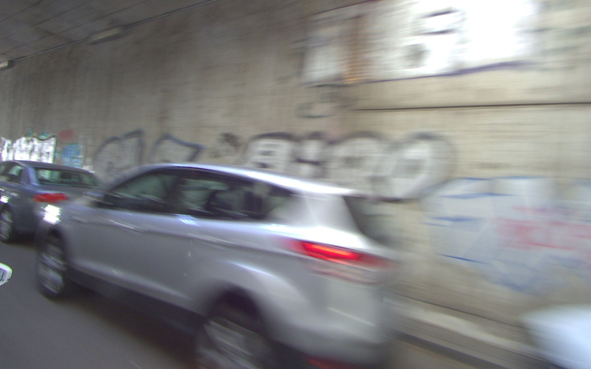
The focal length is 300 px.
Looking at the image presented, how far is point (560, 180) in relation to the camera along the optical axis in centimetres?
329

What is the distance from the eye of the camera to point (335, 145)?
181 inches

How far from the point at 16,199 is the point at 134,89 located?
3.59 meters

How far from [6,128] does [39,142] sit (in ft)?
10.7

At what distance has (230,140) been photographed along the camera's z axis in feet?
18.7

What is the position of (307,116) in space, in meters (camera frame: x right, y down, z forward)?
(0.18, -1.19, 4.92)

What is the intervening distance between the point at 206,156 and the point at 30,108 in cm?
925

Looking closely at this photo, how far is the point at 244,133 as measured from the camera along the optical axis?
5.58m

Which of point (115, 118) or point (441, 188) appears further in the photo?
point (115, 118)

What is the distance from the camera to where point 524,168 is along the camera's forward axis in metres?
3.43

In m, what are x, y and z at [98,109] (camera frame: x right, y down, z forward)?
(-5.43, -2.21, 8.34)

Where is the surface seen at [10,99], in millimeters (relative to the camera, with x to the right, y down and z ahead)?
(-11135, -3494, 11804)

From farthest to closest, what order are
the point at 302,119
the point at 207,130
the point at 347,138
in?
1. the point at 207,130
2. the point at 302,119
3. the point at 347,138

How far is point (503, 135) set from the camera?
3.55m

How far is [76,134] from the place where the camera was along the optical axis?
8.92 m

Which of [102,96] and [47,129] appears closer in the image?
[102,96]

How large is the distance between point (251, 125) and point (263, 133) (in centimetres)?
35

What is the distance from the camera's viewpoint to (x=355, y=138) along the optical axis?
4466 millimetres

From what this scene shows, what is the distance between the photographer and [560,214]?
3.28 m

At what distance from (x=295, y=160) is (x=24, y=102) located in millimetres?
11994

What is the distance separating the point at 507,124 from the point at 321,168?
7.92 feet

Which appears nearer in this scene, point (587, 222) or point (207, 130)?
point (587, 222)

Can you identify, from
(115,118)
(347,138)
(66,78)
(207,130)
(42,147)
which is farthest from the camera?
(42,147)
